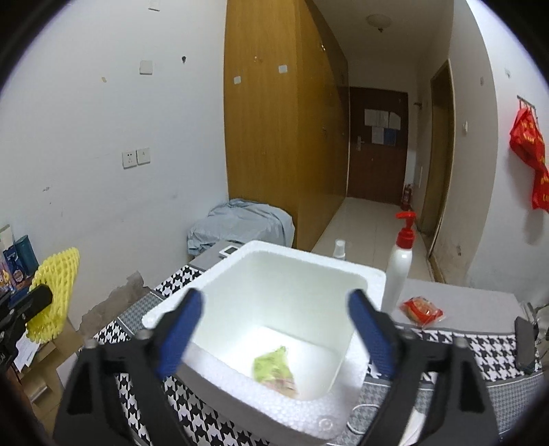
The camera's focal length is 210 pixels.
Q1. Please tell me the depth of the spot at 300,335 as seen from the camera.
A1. 0.280 metres

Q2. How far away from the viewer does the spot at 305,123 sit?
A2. 1.315 metres

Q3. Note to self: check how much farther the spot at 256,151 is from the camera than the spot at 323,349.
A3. 1.152 metres

